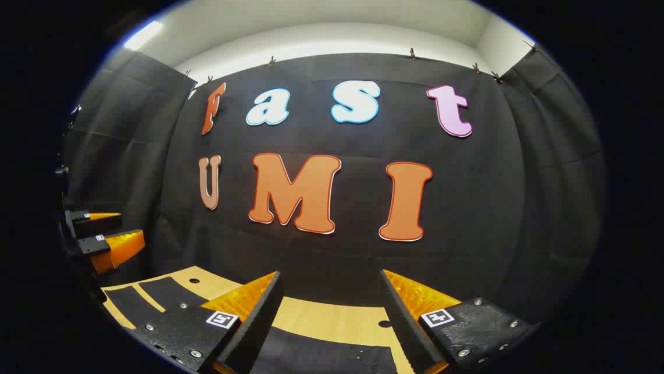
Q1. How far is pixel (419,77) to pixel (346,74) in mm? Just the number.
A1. 305

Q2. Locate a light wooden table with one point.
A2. (326,320)

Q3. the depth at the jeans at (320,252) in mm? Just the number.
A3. not in the image

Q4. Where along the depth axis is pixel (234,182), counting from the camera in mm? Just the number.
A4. 686

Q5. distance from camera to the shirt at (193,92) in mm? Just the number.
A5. no shirt in view

